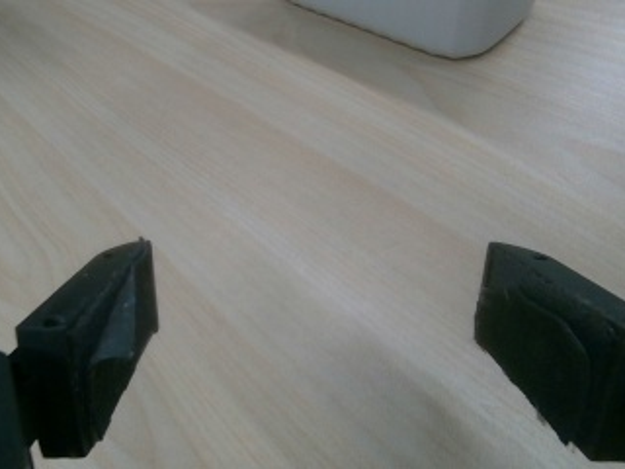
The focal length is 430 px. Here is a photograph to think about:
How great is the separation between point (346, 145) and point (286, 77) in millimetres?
61

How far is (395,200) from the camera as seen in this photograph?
17.4 cm

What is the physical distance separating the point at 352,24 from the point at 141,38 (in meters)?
0.135

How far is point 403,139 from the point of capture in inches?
7.55

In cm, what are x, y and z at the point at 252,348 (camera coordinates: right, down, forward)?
(-2.1, 4.0, 14.6)

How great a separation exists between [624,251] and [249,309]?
0.131 m

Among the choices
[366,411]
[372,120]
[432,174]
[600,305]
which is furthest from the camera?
[372,120]

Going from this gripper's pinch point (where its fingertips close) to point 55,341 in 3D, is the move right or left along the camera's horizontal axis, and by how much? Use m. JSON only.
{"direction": "left", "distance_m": 0.037}

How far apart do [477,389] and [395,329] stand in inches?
1.17

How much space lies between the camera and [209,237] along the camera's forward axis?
0.570 ft

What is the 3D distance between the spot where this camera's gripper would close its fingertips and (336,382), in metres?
0.049

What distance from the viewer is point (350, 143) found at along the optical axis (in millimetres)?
194

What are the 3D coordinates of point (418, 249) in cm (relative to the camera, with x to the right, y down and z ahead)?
(3.9, 0.5, 16.1)

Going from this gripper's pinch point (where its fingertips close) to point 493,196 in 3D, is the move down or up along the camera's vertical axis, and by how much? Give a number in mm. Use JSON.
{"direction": "up", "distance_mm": 21}

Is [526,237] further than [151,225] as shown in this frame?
No

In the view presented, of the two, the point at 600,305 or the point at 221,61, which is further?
the point at 221,61

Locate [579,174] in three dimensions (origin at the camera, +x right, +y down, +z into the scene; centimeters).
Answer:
(10.3, -2.3, 17.3)

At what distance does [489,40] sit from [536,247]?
109 mm

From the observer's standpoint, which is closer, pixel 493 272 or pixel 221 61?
pixel 493 272

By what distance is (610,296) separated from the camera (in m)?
0.076

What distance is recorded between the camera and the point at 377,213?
17.2 centimetres

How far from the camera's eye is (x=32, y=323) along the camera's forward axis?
0.199 ft

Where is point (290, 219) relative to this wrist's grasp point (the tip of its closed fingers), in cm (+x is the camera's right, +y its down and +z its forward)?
(-0.9, -1.2, 6.2)

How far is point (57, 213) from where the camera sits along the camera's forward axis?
7.48 inches

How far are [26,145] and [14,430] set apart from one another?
22.2 centimetres

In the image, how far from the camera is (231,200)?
18.3cm

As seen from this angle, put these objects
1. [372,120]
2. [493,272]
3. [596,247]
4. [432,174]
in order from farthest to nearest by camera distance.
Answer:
[372,120]
[432,174]
[596,247]
[493,272]
